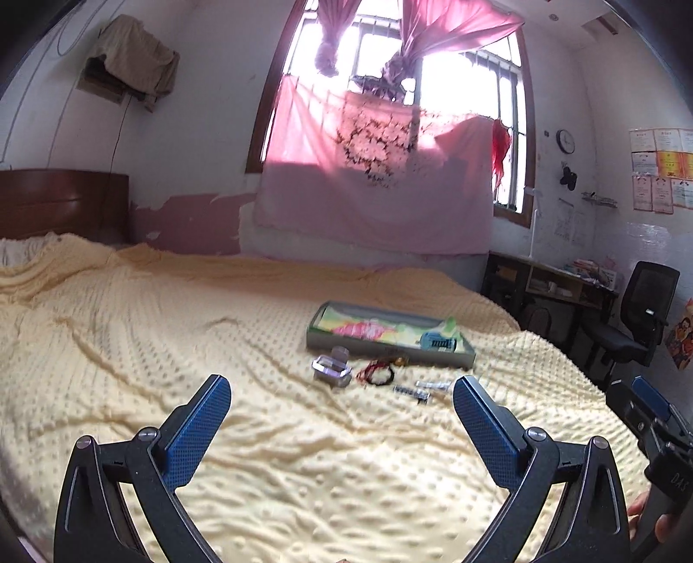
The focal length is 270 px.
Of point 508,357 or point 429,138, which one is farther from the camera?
point 429,138

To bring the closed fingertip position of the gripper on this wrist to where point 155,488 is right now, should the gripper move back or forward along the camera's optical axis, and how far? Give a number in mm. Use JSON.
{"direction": "back", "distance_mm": 90}

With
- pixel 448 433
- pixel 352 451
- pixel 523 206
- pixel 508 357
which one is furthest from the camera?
pixel 523 206

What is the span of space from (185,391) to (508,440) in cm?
34.6

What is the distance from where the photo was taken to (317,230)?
1.381m

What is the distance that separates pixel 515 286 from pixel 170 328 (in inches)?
55.29

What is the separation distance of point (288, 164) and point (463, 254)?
1103 mm

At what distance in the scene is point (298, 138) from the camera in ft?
4.120

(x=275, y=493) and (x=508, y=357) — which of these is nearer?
(x=275, y=493)

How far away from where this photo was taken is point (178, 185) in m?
1.285

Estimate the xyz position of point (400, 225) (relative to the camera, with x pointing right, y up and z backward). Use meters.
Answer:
(0.312, 0.412, -1.372)

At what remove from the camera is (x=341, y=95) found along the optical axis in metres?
1.196

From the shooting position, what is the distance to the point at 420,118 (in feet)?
4.023

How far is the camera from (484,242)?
136.0cm

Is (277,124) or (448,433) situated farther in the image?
(277,124)

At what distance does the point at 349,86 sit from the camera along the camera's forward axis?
1.189 m

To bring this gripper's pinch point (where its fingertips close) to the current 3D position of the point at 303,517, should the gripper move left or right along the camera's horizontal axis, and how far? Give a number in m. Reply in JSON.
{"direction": "left", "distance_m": 0.033}

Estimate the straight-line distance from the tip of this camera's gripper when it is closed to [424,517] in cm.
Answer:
17.7

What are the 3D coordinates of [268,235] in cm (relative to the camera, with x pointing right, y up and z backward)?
(-40.7, 36.4, -139.9)

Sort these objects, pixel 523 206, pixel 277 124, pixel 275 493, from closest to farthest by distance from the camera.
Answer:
1. pixel 275 493
2. pixel 277 124
3. pixel 523 206

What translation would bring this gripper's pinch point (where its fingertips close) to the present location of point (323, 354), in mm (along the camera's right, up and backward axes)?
(-35, -62, -361)

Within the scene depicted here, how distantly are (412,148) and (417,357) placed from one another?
1264mm

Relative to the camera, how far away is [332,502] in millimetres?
190

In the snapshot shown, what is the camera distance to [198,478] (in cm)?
17.6

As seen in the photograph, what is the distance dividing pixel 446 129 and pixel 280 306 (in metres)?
1.389

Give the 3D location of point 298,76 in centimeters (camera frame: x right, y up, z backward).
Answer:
(-26.6, 134.4, -114.9)

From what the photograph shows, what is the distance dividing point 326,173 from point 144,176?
1216mm
